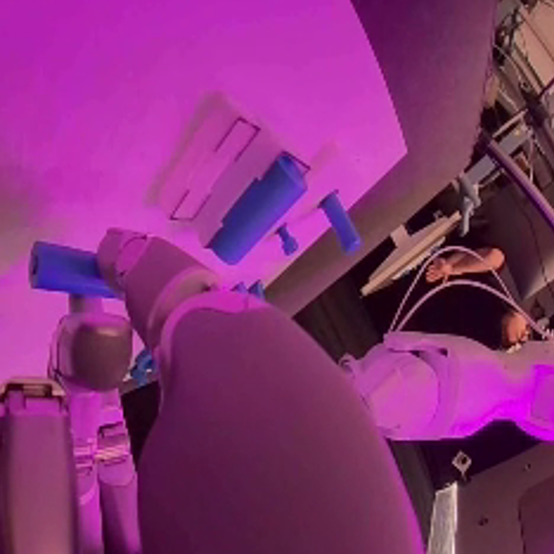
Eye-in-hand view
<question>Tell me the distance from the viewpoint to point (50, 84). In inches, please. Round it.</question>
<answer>3</answer>
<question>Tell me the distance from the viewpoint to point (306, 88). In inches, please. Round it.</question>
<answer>7</answer>
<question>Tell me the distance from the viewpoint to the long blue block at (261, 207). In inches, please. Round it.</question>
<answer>7</answer>
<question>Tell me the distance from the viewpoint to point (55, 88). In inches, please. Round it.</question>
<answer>3</answer>
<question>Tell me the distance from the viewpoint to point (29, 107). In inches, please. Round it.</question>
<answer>3</answer>
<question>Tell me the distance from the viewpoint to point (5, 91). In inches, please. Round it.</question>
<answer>3</answer>
